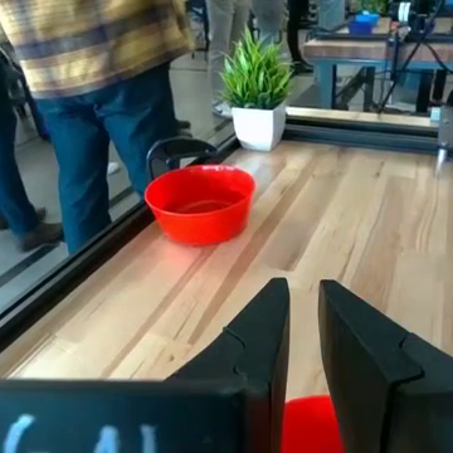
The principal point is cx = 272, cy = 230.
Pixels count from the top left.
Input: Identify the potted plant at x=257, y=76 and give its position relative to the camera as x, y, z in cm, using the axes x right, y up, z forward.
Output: (-2.2, 22.8, 59.8)
